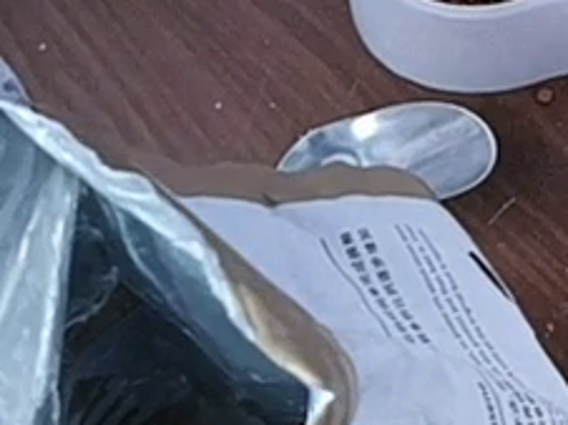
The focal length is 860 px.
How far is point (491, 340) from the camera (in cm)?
18.3
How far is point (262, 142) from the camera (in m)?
0.47
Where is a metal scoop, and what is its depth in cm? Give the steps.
Position in the image: (436, 142)
Edges: (319, 128), (492, 161)
Span in pixels = √((492 - 319)² + (161 - 128)²) = 176 px
Real span ≈ 8.7 cm
Distance = focal length × real span / span in pixels = 860 × 8.7 / 176 = 42.5 cm
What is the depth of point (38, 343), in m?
0.12
